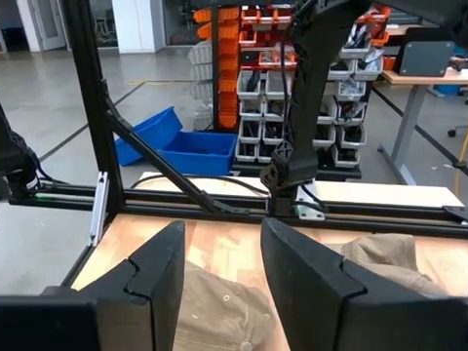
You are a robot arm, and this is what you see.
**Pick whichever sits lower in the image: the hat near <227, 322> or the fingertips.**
the hat near <227, 322>

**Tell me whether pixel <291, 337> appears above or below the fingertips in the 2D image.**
below

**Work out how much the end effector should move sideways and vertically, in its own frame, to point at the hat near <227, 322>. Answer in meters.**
right by 0.035 m / down by 0.261 m

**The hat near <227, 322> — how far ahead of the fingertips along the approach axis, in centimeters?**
22.0 cm

